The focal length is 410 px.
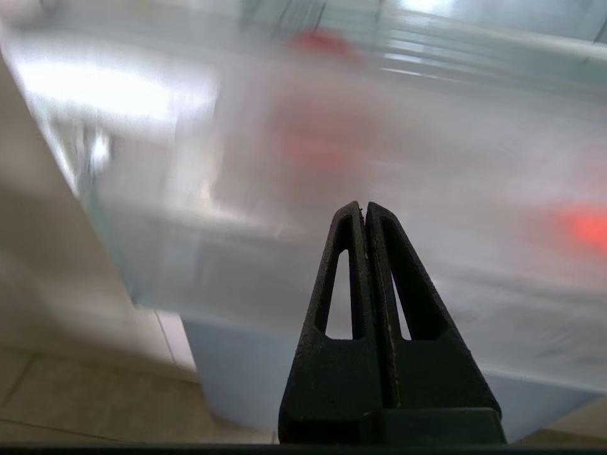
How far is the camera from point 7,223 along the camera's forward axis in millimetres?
608

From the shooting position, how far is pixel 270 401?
0.830m

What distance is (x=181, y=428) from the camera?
1.021 meters

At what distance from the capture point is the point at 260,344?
0.630 m

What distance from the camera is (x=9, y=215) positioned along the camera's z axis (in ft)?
1.942

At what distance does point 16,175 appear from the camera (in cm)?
52.9

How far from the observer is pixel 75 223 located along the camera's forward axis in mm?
595

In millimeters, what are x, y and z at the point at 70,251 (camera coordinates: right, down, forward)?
(-359, 38, 650)

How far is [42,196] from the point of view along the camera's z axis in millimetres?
557

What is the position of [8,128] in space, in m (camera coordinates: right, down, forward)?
(-0.328, -0.110, 0.472)

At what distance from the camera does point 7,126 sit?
0.471 meters
